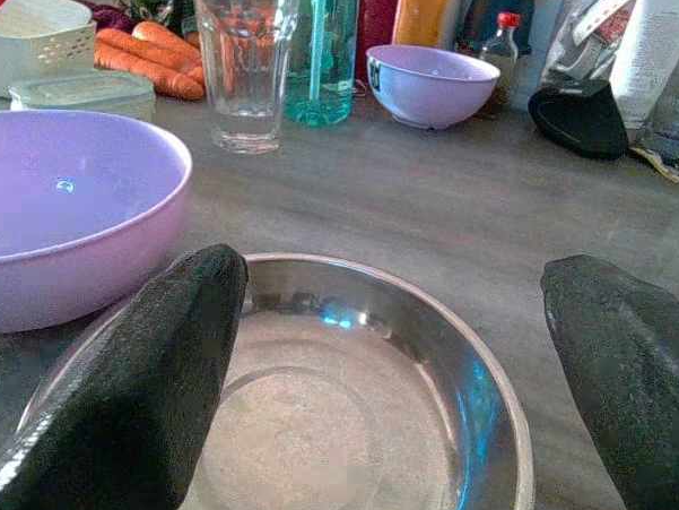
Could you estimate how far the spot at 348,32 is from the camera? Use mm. About 405 millimetres.
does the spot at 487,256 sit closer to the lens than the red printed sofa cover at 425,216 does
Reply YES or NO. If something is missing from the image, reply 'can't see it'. can't see it
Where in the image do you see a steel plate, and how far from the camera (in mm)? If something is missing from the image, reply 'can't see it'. 358,418, 179 millimetres
